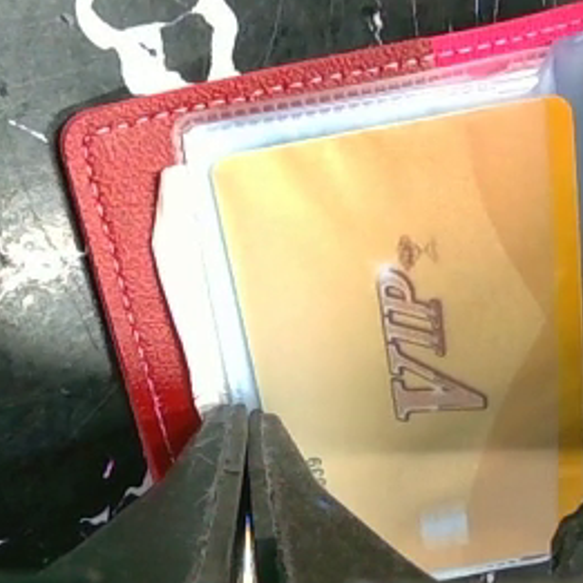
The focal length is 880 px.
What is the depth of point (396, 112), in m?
0.131
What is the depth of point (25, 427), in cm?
13.3
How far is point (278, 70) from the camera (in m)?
0.133
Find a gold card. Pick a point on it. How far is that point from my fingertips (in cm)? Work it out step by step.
Where the fingertips would meet: at (245, 431), depth ≈ 14.9 cm
Gold card: at (403, 255), depth ≈ 13.6 cm
Forward = object depth - fingertip depth = 13.6 - 14.9 = -1.3 cm
Right of the fingertips ≈ 2.5 cm
Down from the fingertips ≈ -2.9 cm
Straight-line distance = sqrt(forward^2 + right^2 + down^2) = sqrt((-1.3)^2 + 2.5^2 + (-2.9)^2) = 4.0 cm
